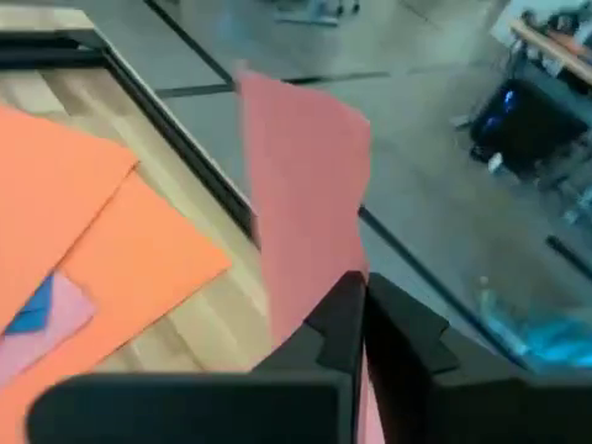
From this vantage point, how far off is point (106, 291)?
[A] 0.73 m
[B] 0.43 m
-> [B] 0.43 m
How far is point (202, 317) from me, looking through this camera?
[A] 0.88 m
[B] 0.44 m
-> [B] 0.44 m
Between point (452, 209) and point (202, 317), what's the distance?
[A] 0.55 m
[B] 1.03 m
[C] 3.65 m
[D] 1.94 m
-> [D] 1.94 m
Ranking point (533, 41) and point (387, 61) by distance from the camera, which comes out farther?
[A] point (533, 41)
[B] point (387, 61)
-> [B] point (387, 61)
